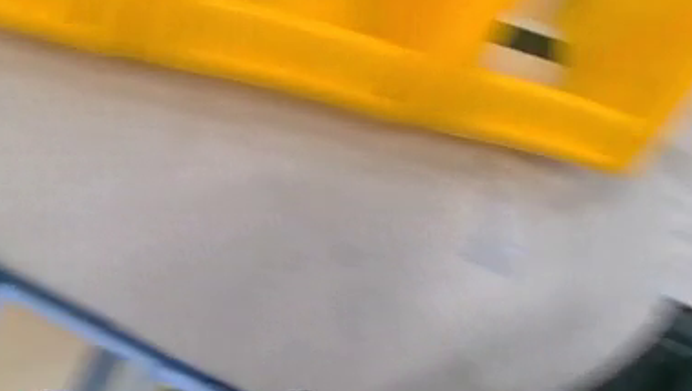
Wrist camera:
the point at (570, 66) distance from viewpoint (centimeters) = 41.0
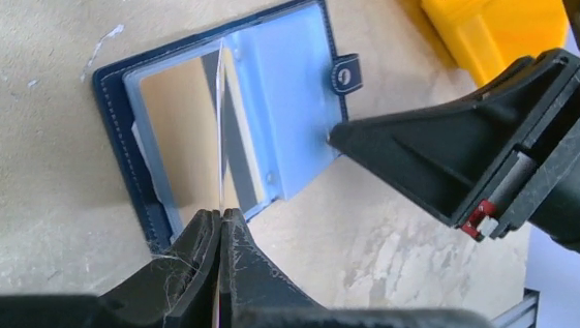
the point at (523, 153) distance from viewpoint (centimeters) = 22.9
